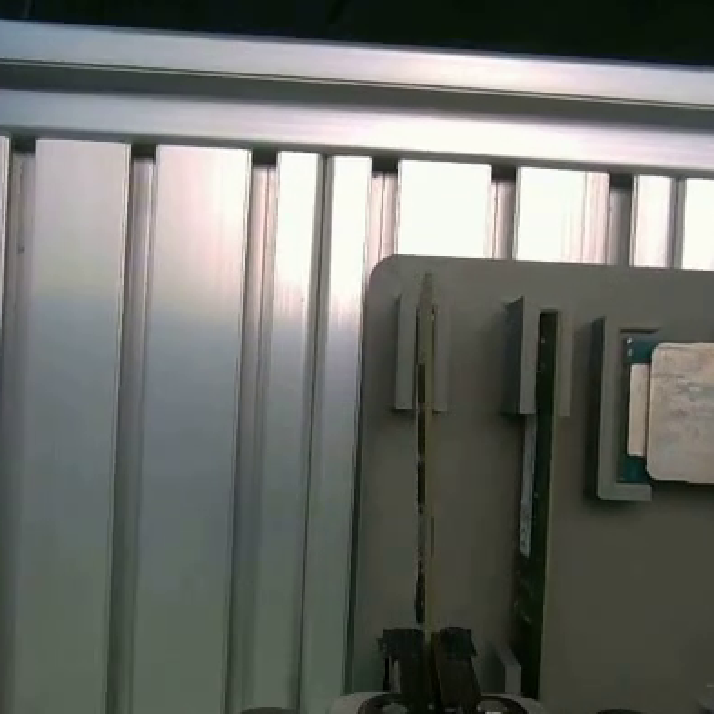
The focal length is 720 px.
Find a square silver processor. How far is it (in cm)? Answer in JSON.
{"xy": [713, 418], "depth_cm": 22.2}
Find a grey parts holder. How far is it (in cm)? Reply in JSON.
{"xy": [687, 596], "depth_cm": 23.5}
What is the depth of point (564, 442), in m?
0.23
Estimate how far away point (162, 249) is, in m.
0.23
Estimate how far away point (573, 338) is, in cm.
23.2
